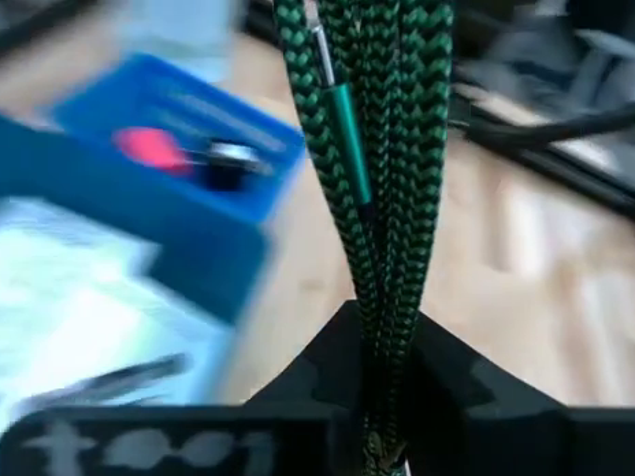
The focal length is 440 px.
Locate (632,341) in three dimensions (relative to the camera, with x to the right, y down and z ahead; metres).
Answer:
(0.328, 0.108, 0.438)

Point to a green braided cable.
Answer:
(366, 159)

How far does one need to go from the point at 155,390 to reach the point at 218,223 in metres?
0.102

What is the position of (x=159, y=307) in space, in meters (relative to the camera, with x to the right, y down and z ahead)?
(-0.090, 0.040, 0.258)

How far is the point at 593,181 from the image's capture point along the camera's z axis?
609mm

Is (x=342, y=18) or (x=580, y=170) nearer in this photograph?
(x=342, y=18)

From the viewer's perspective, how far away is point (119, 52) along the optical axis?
1.422 ft

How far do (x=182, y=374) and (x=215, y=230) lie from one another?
0.288 ft

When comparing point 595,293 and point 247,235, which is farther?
point 595,293

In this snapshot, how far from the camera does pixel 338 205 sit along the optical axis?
0.071 metres

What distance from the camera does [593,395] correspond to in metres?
0.370

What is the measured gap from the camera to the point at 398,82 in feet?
0.209

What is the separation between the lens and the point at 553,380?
36.6cm

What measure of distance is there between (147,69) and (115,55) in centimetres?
9.9

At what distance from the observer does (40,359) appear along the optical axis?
0.212 metres

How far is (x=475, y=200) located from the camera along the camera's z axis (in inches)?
19.59

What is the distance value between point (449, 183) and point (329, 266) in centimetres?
21.5

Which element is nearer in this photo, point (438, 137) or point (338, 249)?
point (438, 137)
